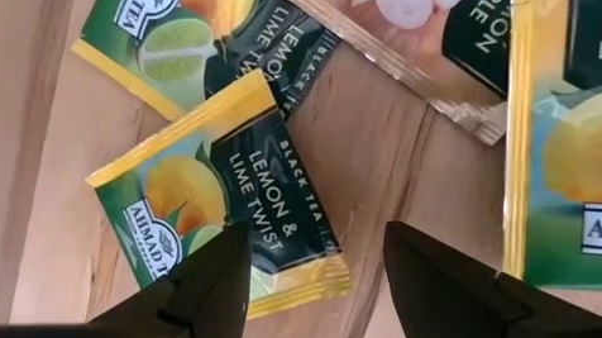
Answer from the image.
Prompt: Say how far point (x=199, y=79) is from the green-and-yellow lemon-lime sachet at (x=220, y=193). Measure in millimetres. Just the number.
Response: 36

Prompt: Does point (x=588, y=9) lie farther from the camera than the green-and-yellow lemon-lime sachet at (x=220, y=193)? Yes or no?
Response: no

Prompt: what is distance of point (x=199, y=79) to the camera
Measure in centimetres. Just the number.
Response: 12.6

